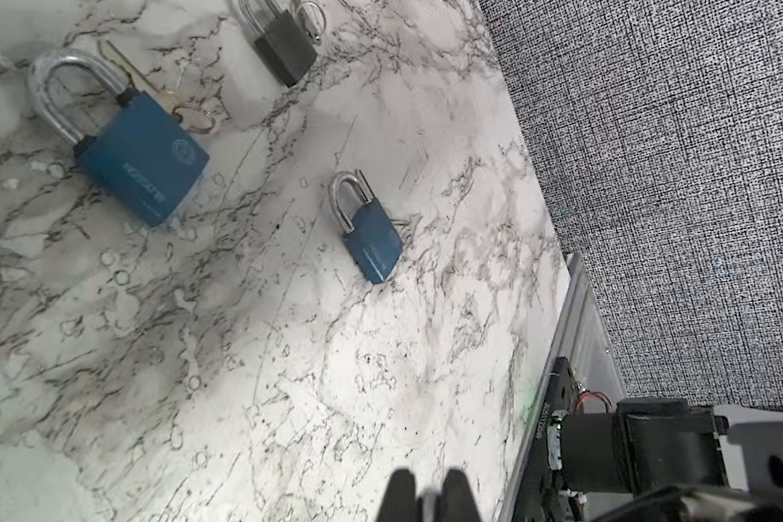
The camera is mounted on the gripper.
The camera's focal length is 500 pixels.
If the aim is to nudge the small blue padlock at column 369, row 234 so it ends up nearer the large blue padlock at column 145, row 159, should the gripper contact the small blue padlock at column 369, row 234 on its right or left side from the camera's perspective? right
If the large blue padlock at column 145, row 159 gets towed away from the middle of the image, which side goes last, left or right? right
